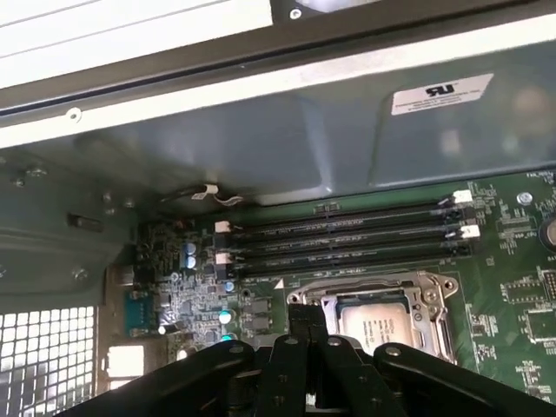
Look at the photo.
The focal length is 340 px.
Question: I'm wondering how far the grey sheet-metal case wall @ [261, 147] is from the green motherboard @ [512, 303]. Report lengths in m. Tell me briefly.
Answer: About 0.170 metres, straight-line.

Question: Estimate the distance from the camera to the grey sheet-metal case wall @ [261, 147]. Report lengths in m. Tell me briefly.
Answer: Roughly 0.152 metres from the viewpoint.

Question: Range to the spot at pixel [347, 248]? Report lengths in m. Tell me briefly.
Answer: Approximately 0.217 metres.

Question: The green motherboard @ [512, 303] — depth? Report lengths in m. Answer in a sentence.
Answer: The camera is 0.195 metres from the green motherboard @ [512, 303].

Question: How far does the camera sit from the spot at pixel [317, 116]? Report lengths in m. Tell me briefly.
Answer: About 0.123 metres from the camera.

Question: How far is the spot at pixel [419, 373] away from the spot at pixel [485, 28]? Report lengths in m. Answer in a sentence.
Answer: It's about 0.090 metres.

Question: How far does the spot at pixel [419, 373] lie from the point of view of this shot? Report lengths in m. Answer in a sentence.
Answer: It's roughly 0.097 metres from the lens.

